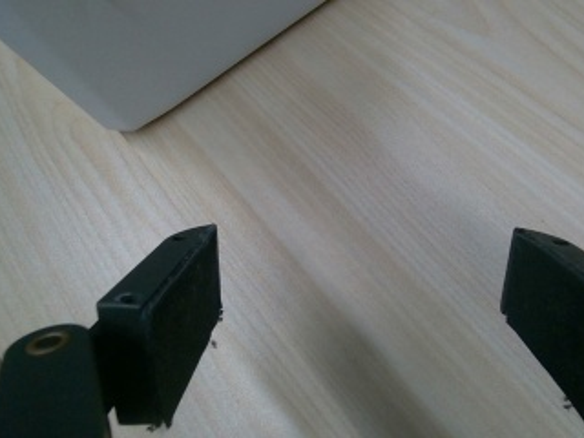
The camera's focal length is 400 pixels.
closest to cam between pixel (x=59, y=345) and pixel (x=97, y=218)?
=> pixel (x=59, y=345)
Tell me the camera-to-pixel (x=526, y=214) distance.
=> 14.5 centimeters
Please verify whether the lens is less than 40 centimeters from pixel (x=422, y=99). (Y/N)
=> Y
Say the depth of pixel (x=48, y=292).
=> 16.2 centimeters
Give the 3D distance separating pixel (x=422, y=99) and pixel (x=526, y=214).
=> 6.4 centimeters
